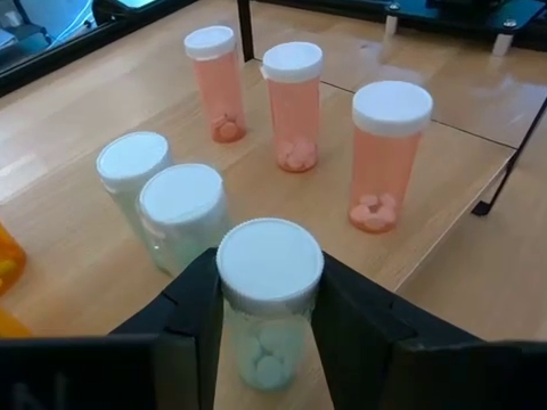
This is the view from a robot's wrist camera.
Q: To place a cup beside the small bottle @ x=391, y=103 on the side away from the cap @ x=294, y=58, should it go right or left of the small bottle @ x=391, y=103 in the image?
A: right
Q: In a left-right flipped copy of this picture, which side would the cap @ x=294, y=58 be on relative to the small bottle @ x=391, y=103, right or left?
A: right
